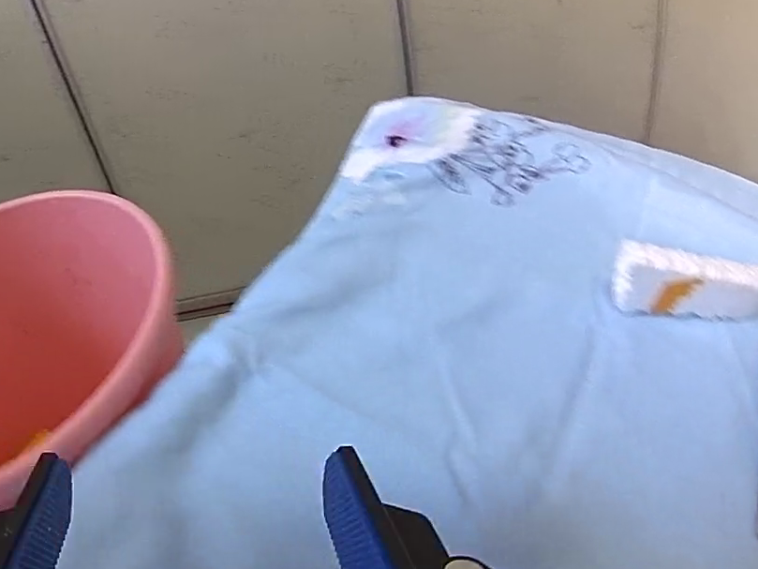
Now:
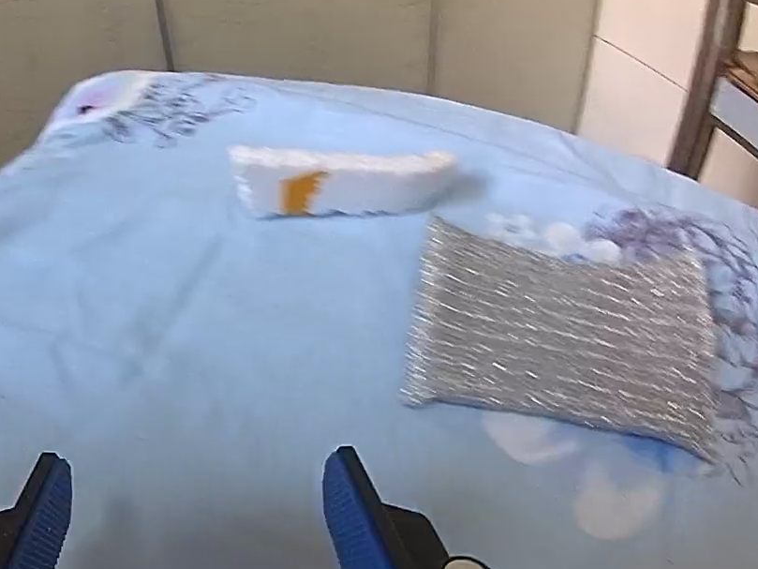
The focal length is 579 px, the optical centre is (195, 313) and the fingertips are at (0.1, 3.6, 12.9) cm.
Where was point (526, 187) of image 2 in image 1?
out of view
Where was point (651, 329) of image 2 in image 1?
out of view
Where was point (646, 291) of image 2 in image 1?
out of view
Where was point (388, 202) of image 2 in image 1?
[736, 309]
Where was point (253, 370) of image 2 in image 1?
[644, 497]
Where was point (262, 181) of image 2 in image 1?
[645, 280]
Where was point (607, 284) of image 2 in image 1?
out of view
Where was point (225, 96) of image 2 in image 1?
[557, 151]
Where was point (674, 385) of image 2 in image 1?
out of view
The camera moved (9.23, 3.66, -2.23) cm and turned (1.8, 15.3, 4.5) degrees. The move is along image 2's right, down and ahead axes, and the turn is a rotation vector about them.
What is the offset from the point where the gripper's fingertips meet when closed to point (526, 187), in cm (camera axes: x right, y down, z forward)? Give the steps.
In image 1: out of view, so can't triangulate
Estimated depth ≈ 23.9 cm
Right of the camera ≈ 15.8 cm
Down from the camera ≈ -6.0 cm
From the fingertips = (right, down, depth) - fingertips = (15.8, -6.0, 23.9) - (0.1, 3.6, 12.9) = (15.7, -9.6, 11.0) cm
Between the fingers? no
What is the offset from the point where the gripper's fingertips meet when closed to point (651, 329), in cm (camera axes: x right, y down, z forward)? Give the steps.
In image 1: out of view, so can't triangulate
Estimated depth ≈ 16.8 cm
Right of the camera ≈ 17.2 cm
Down from the camera ≈ 0.6 cm
From the fingertips = (right, down, depth) - fingertips = (17.2, 0.6, 16.8) - (0.1, 3.6, 12.9) = (17.1, -3.0, 3.9) cm
Between the fingers? no
